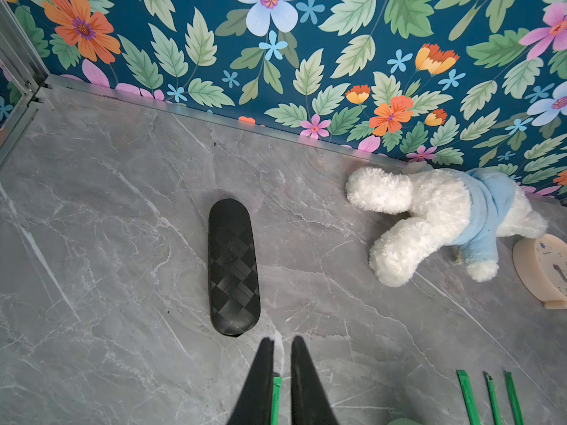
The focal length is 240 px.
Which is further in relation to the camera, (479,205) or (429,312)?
(429,312)

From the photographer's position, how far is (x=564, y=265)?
458 millimetres

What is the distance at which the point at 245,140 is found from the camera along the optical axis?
425 millimetres

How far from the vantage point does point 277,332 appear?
1.018 feet

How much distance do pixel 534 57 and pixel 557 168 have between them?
34.0 cm

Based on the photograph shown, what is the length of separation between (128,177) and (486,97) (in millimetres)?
570

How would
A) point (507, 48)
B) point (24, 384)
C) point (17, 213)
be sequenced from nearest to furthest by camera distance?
point (24, 384), point (17, 213), point (507, 48)

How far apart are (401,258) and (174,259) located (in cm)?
31.2

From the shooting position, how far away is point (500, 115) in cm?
41.3

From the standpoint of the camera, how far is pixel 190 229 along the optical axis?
336 millimetres

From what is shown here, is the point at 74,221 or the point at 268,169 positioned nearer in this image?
the point at 74,221

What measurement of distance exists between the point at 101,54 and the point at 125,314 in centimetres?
34.8

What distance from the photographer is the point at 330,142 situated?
0.478m

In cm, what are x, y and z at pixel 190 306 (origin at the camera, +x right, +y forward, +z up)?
(-11.6, 29.7, -11.0)

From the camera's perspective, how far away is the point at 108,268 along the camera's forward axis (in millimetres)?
293

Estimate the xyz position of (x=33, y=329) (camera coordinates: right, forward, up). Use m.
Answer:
(-0.265, 0.253, -0.116)

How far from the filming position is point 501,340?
38.8 centimetres

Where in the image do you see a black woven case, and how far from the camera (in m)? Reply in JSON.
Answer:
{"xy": [233, 268], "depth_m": 0.291}
